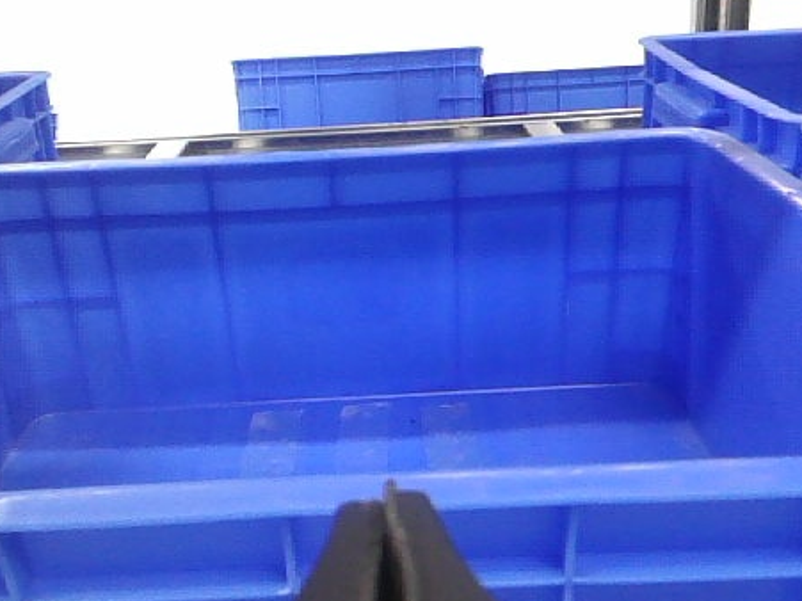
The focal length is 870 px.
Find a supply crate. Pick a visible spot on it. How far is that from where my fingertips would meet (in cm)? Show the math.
Where the fingertips would meet: at (390, 563), depth ≈ 11.7 cm
Supply crate: at (422, 84), depth ≈ 150.7 cm
Ahead = object depth - fingertip depth = 150.7 - 11.7 = 139.0 cm
Right of the fingertips ≈ 9.0 cm
Down from the fingertips ≈ -44.2 cm
Total distance = √(ahead² + right² + down²) = √(139.0² + 9.0² + (-44.2)²) = 146.1 cm
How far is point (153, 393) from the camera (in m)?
0.547
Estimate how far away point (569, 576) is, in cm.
21.6
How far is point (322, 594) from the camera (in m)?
0.087
